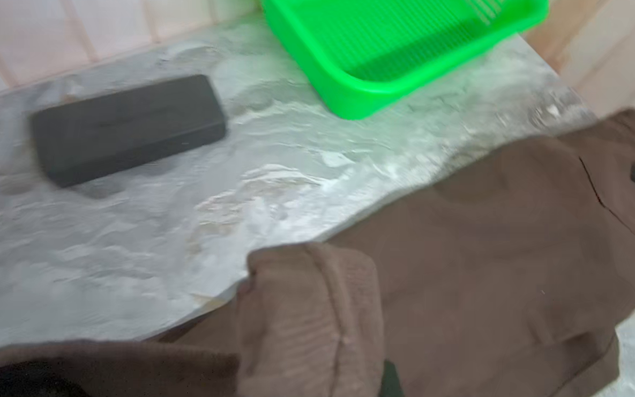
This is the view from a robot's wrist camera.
Is it the case that the point at <36, 131> lies farther from the camera than the point at <364, 155>? Reply YES or NO.
NO
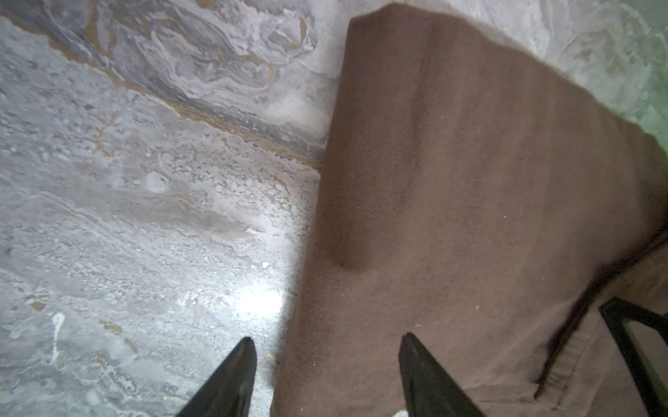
Is it the case that the point at <453, 170> lies farther from the camera than the point at <232, 340>? Reply YES or NO.
NO
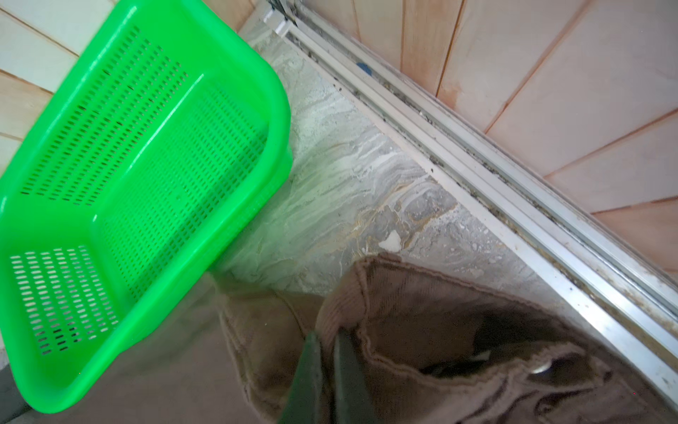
Is it the case that the point at <280, 91> lies farther from the camera than the point at <363, 65>? Reply YES or NO.
NO
